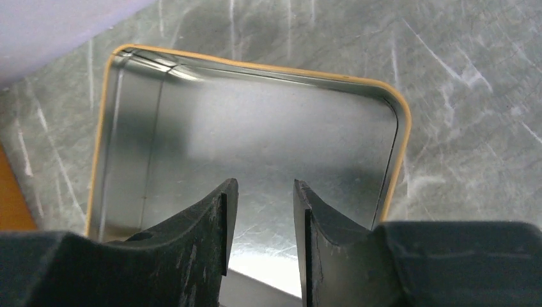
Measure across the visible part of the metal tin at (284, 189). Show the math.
True span ≈ 20.0 cm
Edges: (93, 162), (388, 205)
Apparent span = sqrt((388 - 93)^2 + (205 - 162)^2) = 298 px
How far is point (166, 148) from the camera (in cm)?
23.0
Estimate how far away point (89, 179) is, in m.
0.26
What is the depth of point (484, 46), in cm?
16.2
